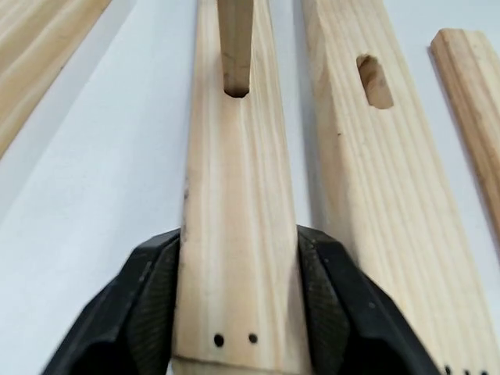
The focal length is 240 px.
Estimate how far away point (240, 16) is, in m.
0.078
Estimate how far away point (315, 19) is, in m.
0.140
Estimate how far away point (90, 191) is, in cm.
11.2
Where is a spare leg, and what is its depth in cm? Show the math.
Position in the image: (375, 156)
Edge pixels: (324, 212), (443, 173)
Span in pixels = √((443 - 324)² + (212 - 173)²) = 125 px
Real span ≈ 5.2 cm
Depth = focal length · real span / span in pixels = 240 · 5.2 / 125 = 10.0 cm
